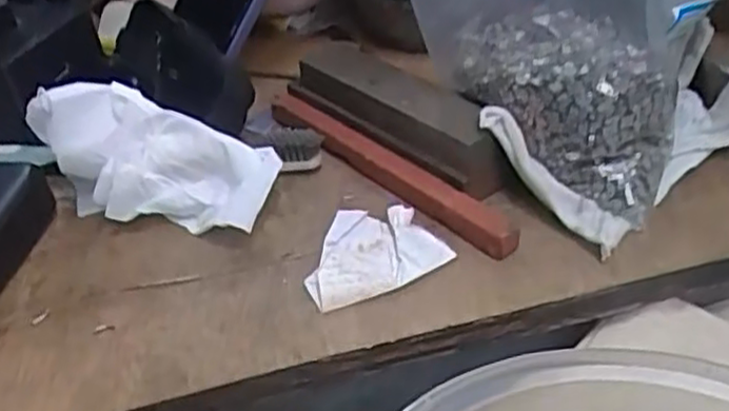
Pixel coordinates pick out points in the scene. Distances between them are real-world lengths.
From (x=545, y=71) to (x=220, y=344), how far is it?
158mm

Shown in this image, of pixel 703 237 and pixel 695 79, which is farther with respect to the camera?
pixel 695 79

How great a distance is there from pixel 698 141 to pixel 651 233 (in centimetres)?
6.0

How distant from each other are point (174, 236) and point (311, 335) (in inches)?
3.33

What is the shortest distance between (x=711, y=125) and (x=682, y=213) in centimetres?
4.9

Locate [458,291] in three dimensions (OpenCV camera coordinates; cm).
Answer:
(3.4, 3.1, 27.2)

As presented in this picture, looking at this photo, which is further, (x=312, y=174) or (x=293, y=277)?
(x=312, y=174)

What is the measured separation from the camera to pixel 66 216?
329mm

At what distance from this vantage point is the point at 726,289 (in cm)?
28.6

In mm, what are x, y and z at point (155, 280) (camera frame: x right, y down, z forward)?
(-80, 29, 290)

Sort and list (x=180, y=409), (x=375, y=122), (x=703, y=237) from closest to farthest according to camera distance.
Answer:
(x=180, y=409), (x=703, y=237), (x=375, y=122)

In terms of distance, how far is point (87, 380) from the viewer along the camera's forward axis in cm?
25.3

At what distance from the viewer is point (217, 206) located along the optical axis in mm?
312

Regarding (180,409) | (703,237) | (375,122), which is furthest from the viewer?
(375,122)

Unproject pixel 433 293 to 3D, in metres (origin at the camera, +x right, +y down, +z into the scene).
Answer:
(0.025, 0.032, 0.273)

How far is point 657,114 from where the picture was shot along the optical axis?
296mm

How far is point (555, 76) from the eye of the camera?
28.9cm

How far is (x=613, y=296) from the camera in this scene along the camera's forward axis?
272 mm

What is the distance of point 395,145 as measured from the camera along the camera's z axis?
0.32 metres

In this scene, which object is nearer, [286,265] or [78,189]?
[286,265]

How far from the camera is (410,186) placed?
31.4 centimetres

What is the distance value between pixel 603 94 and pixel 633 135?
0.02 meters

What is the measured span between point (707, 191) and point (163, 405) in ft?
0.73
